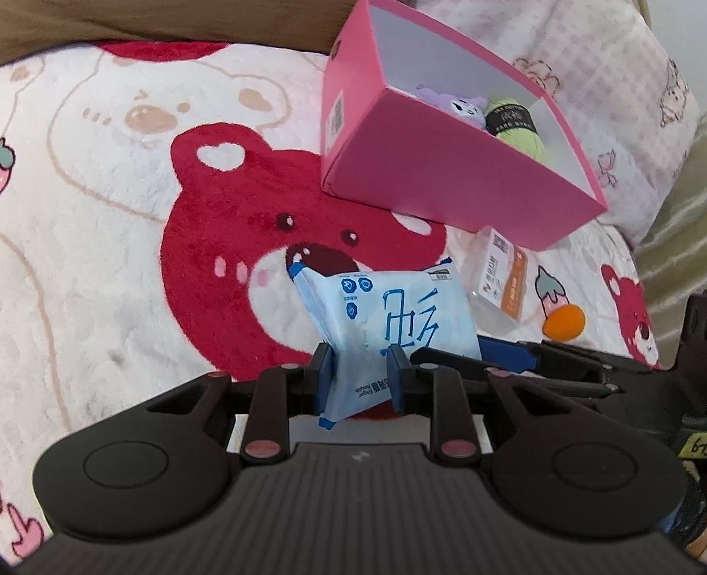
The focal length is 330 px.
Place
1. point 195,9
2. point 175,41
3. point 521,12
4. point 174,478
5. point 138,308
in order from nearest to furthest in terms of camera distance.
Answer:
point 174,478 < point 138,308 < point 195,9 < point 175,41 < point 521,12

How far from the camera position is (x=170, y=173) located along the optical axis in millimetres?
208

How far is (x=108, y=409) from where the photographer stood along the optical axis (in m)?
0.134

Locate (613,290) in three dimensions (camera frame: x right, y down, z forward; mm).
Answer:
(417, 10, 419)

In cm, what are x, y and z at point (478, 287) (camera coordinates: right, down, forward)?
(10.0, 0.0, 25.5)

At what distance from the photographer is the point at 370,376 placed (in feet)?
0.518

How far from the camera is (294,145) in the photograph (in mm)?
264

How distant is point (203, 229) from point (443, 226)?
0.209 meters

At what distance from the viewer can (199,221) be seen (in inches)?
8.05

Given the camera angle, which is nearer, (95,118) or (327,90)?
(95,118)

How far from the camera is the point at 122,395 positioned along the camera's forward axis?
14.0 centimetres

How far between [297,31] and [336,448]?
39.8cm

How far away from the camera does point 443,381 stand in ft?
0.300

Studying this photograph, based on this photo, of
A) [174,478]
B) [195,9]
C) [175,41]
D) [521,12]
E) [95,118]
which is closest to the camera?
[174,478]

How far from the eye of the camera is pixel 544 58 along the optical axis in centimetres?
33.0

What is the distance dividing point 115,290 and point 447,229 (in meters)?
0.276

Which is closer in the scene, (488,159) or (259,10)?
(488,159)

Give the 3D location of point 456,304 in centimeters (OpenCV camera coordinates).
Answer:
(6.0, 1.0, 19.0)

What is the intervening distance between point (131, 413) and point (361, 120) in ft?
0.627

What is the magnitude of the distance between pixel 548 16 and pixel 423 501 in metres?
0.525

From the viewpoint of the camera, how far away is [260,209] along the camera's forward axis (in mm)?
227

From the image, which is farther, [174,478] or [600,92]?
[600,92]

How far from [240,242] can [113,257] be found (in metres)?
0.087
